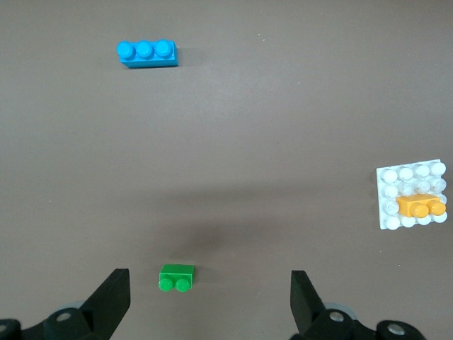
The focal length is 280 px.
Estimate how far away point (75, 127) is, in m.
0.512
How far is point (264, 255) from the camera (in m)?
0.559
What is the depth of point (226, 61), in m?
0.504
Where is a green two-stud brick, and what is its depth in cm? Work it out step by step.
Location: (177, 276)
Edges: (159, 277), (193, 278)
Apparent size = sqrt((193 - 159)**2 + (278 - 277)**2) = 34 px
True size ~ 6.4 cm
Distance from the camera = focal length * true size / apparent size = 280 * 6.4 / 34 = 52.7 cm
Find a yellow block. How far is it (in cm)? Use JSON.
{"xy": [415, 205], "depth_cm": 50.0}
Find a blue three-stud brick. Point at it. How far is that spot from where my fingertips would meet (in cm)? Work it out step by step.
Where the fingertips would meet: pixel (211, 276), depth ~ 16.4 cm
Blue three-stud brick: pixel (145, 53), depth ~ 45.1 cm
Forward = object depth - fingertip depth = 45.1 - 16.4 = 28.7 cm
Right of the fingertips ~ -12.7 cm
Down from the fingertips ~ -26.0 cm
Straight-line distance = sqrt(forward**2 + right**2 + down**2) = sqrt(28.7**2 + (-12.7)**2 + (-26.0)**2) = 40.8 cm
